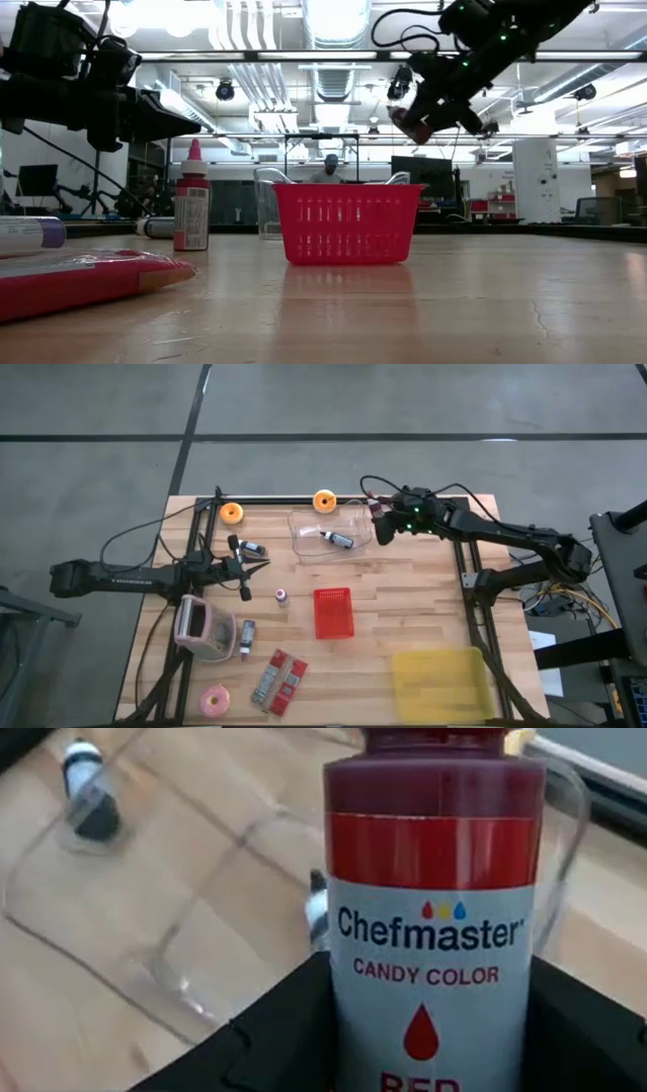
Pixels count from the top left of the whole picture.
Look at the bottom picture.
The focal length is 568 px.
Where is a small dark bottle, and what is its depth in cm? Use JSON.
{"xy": [91, 793], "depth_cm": 43.4}
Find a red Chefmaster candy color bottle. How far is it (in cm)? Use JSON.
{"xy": [432, 926], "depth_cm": 8.2}
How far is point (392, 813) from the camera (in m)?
0.082
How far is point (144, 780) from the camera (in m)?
0.474
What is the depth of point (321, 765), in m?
0.420
